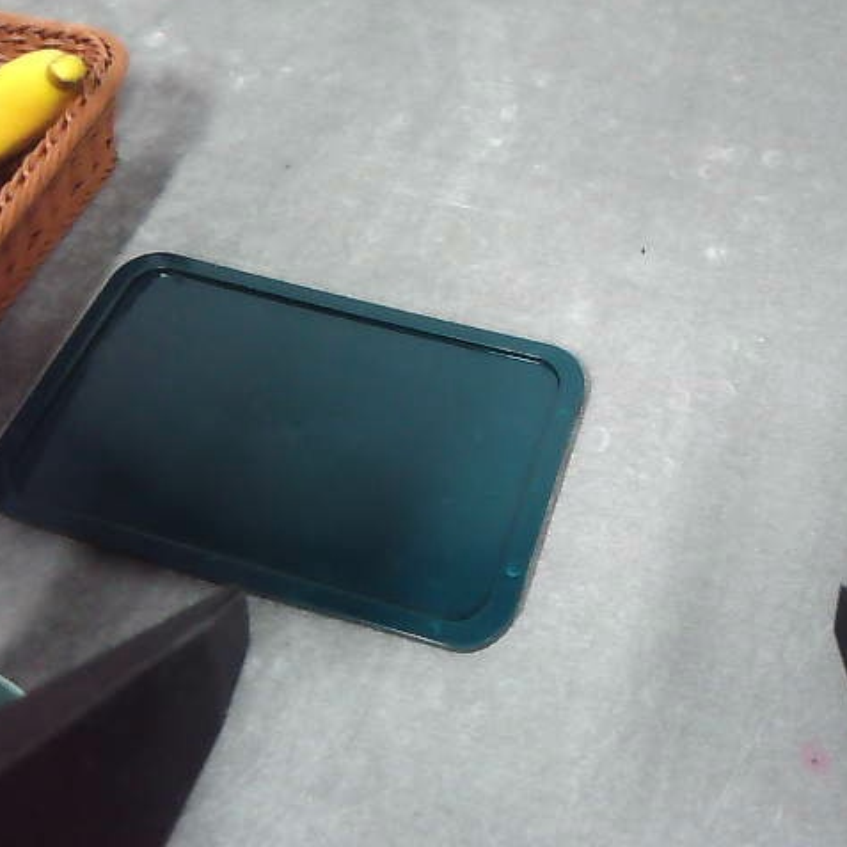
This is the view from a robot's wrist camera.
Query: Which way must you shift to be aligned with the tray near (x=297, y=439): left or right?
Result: left
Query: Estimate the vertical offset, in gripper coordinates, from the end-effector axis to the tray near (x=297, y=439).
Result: down by 8.2 cm
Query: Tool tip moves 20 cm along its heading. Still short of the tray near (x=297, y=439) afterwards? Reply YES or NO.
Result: YES
